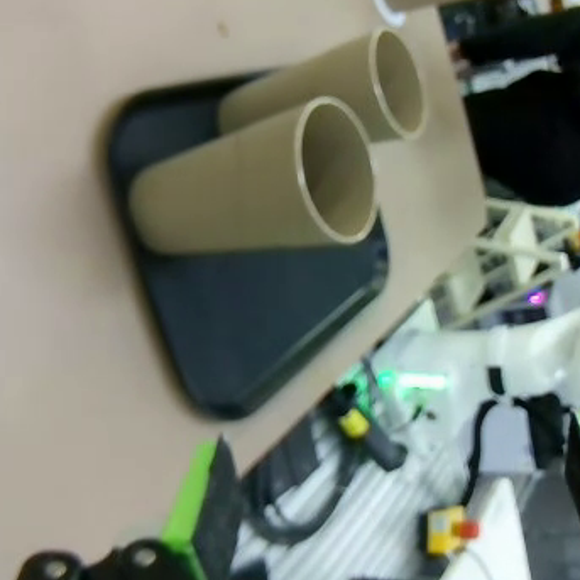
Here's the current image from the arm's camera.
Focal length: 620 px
### Is the cup at column 281, row 183's width bigger than 2 inches?
Yes

### depth of the cup at column 281, row 183
Report lengths in inches.
13.1 inches or so.

### Could you estimate how far the black tray is from the camera? Report lengths in inches.
Roughly 19.6 inches from the viewpoint.

